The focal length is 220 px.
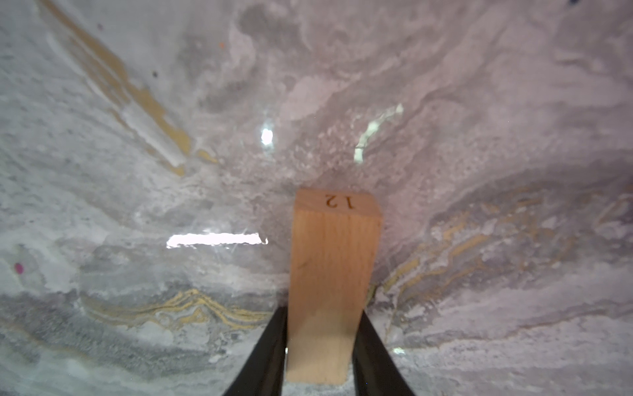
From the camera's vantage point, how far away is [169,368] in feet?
0.365

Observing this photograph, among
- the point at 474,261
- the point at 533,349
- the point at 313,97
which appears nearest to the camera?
the point at 313,97

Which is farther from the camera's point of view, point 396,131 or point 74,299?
point 74,299

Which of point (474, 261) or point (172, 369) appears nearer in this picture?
point (474, 261)

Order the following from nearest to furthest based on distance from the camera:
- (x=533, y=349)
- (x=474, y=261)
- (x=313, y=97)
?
1. (x=313, y=97)
2. (x=474, y=261)
3. (x=533, y=349)

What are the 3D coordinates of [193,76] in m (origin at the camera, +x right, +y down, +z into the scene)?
(-0.033, -0.029, 0.059)

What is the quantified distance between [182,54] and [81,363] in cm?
14.8

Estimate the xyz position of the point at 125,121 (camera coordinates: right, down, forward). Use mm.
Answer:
(-55, -19, 63)

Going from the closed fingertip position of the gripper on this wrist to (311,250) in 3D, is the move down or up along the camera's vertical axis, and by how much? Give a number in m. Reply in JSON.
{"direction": "up", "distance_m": 0.035}

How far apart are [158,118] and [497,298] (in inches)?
5.40

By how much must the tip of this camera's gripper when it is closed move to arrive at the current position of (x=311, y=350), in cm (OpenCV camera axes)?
(-0.2, 0.3, -1.4)

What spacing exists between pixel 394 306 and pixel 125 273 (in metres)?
0.108

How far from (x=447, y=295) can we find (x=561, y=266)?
43 millimetres

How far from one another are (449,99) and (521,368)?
135 mm

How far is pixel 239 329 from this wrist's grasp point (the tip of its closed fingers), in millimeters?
35

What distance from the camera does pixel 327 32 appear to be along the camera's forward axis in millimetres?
55

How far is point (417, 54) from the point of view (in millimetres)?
57

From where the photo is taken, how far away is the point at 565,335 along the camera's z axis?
0.331 feet

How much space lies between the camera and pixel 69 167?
69 millimetres

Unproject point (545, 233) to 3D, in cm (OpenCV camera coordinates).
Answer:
(8.1, 1.3, 7.8)

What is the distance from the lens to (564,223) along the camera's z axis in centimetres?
7.7

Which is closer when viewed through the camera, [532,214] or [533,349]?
[532,214]

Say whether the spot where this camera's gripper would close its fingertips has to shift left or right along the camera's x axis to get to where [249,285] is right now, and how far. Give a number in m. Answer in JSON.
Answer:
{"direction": "left", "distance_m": 0.027}

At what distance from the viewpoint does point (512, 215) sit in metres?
0.076

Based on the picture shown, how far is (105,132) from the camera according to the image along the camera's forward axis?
65mm

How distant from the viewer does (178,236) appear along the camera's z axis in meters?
0.079

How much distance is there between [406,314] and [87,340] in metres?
0.145
